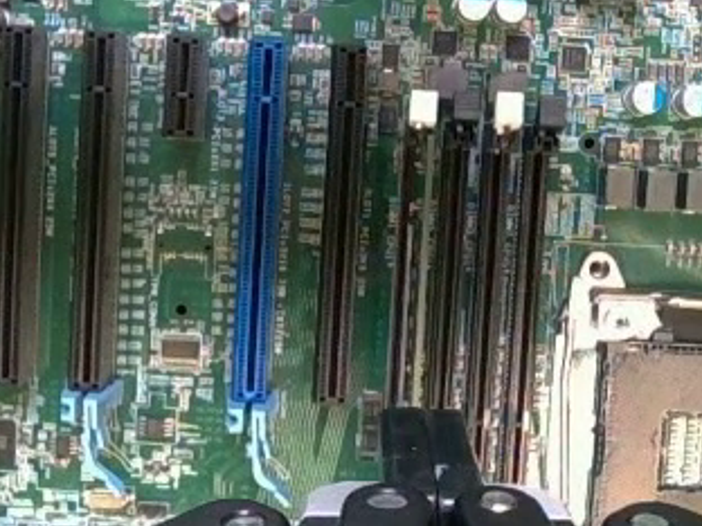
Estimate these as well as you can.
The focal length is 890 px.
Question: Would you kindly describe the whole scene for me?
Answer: The photo looks down on a green computer motherboard with a row of long vertical slots, mostly black with one in bright blue. To the right are narrow memory slots with black and white end clips, and a processor socket in a metal frame is partly in view at the right edge. A black and grey gripper reaches in from the bottom, with its fingers over the lower end of the memory slots.

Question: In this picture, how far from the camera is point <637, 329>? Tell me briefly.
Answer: Looks like 22.8 cm.

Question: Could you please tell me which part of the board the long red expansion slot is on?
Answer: There is no long red expansion slot; the brightly coloured one is blue, and it sits left of the centre of the photo among black slots.

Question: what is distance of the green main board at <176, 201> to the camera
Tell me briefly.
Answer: I'd estimate 22.6 cm.

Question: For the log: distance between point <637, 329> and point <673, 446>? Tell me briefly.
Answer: ~3.3 cm

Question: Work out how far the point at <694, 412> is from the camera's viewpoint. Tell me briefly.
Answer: Close to 23.4 cm.

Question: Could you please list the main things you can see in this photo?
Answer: Green circuit board, expansion slots, memory slots, processor socket, small electronic components, black gripper

